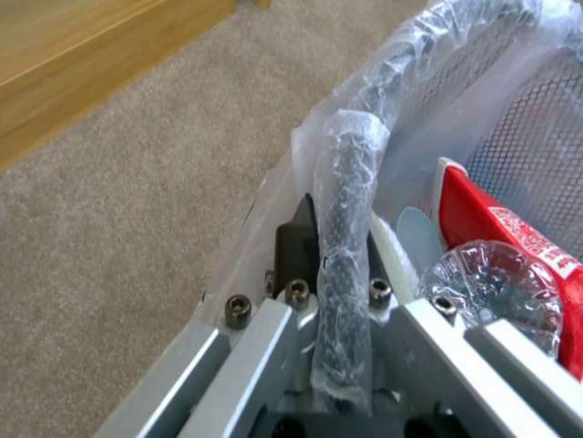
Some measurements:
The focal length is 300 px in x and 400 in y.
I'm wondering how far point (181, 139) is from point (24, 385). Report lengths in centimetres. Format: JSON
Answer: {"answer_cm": 31.6}
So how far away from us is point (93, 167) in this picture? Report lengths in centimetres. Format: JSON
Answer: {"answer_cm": 43.6}
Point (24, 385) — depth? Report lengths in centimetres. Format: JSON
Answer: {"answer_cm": 30.4}
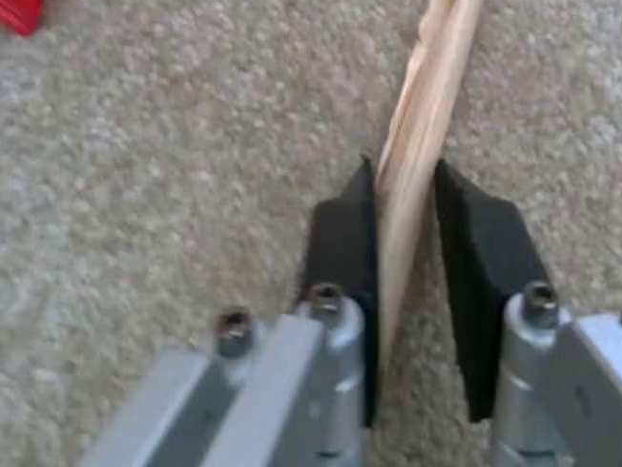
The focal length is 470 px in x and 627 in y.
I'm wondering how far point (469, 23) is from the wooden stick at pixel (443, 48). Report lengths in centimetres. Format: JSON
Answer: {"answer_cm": 1.3}
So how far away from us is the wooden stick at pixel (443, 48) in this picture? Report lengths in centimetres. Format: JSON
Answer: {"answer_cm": 13.0}
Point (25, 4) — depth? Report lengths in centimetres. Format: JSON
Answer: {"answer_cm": 14.1}
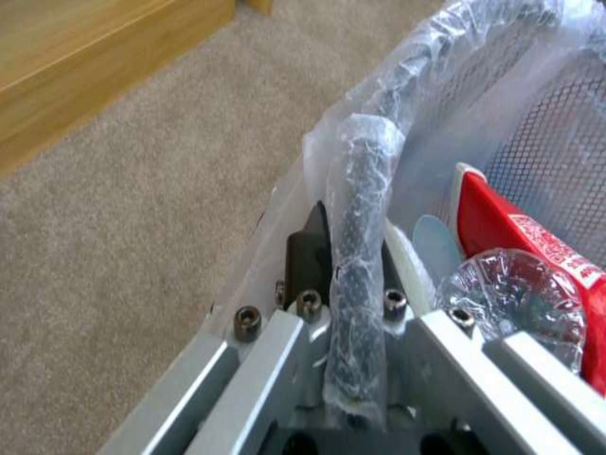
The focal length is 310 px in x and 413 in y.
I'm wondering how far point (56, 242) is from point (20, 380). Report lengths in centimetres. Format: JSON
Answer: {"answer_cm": 12.9}
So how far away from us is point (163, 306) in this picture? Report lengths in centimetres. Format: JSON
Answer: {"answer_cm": 38.5}
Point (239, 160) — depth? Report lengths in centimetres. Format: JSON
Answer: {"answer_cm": 52.3}
